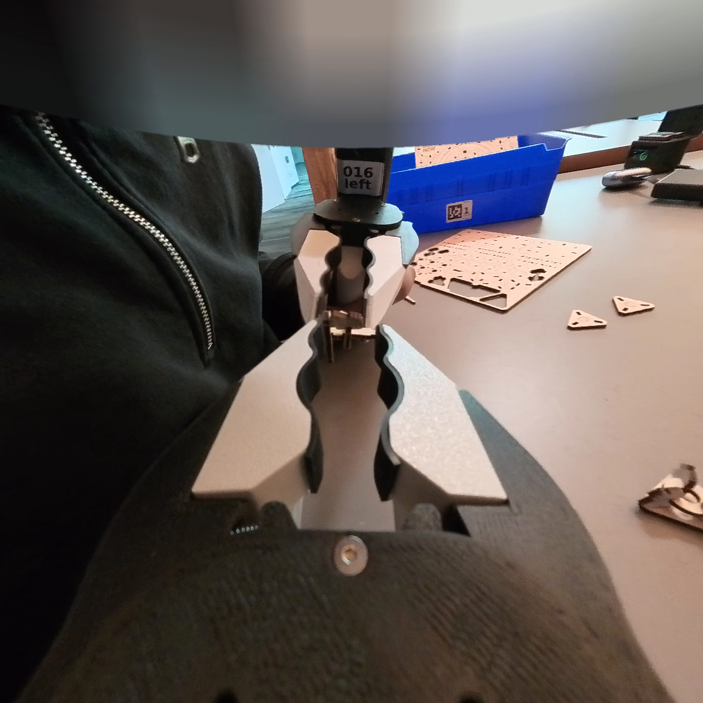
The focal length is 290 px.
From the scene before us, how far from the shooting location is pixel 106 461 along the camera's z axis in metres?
0.125

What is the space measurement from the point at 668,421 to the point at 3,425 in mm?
323

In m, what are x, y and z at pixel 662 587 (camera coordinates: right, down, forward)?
(0.133, 0.101, 0.126)

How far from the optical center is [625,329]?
0.249m

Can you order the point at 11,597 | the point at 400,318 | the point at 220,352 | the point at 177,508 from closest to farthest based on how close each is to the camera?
the point at 177,508 → the point at 11,597 → the point at 220,352 → the point at 400,318

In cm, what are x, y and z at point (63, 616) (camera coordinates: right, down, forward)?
(-10.4, 9.6, 10.7)

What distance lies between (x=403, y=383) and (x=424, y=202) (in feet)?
1.552

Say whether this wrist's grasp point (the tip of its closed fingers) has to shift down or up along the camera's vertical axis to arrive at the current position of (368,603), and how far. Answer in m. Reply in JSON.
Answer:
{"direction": "down", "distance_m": 0.052}

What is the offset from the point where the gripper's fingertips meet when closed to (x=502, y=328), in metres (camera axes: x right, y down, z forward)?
(0.143, -0.007, 0.126)

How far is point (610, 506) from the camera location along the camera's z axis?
153 mm

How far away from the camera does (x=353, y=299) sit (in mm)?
260

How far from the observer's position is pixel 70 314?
12.1 cm

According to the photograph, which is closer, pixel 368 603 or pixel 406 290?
pixel 368 603

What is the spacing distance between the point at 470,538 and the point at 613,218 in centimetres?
56.4

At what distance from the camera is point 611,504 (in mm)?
153

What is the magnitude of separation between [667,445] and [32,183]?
1.092 feet

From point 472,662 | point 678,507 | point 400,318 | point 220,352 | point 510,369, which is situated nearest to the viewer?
point 472,662

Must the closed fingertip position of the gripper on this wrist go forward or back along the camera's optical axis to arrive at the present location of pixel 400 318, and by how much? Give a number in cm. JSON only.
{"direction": "forward", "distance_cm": 17.4}

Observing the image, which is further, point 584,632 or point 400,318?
point 400,318

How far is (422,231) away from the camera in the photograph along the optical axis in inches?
20.35

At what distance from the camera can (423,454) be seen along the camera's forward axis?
72mm

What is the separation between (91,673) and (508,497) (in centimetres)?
7.2

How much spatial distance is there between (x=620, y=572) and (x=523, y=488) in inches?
5.04

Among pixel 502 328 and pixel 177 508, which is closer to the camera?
pixel 177 508

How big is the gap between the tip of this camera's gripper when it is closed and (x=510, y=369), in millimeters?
157

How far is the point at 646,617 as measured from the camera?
0.120m

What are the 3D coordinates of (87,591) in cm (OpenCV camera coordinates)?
(-4.4, 4.0, 4.9)
